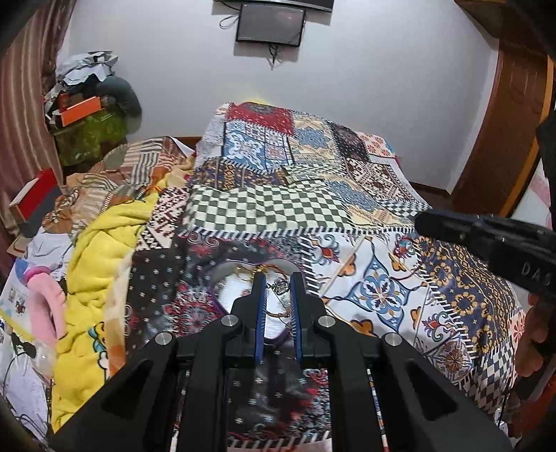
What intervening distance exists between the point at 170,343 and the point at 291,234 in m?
0.25

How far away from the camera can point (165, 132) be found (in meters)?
1.38

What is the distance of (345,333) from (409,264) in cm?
29.9

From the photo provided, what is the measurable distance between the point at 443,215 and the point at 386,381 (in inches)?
4.40

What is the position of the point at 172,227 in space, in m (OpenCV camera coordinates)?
(-0.157, 0.002, 0.296)

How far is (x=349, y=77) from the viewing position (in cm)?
119.1

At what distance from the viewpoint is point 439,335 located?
0.20 m

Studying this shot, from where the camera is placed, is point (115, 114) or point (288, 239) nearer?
point (288, 239)

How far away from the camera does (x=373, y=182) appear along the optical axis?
0.65 meters

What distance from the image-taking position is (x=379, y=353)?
62 millimetres

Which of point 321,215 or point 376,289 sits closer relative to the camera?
point 376,289

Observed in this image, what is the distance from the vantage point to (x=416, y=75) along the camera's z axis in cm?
111.9

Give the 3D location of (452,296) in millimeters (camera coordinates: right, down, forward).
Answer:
(263, 107, 235)

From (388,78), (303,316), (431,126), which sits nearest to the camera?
(303,316)

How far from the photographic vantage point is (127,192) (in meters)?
0.61

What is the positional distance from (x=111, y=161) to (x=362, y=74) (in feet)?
5.33

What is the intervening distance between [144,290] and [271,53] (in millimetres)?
1467

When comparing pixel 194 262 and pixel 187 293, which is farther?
pixel 194 262

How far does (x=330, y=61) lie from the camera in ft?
3.67

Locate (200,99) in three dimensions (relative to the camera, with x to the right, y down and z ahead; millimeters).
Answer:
(-540, -876, 1254)

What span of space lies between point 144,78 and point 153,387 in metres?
1.74

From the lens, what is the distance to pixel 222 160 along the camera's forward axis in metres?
0.52

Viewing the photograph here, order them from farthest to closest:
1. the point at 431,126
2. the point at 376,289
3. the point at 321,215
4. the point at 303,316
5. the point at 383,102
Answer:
1. the point at 431,126
2. the point at 383,102
3. the point at 321,215
4. the point at 376,289
5. the point at 303,316
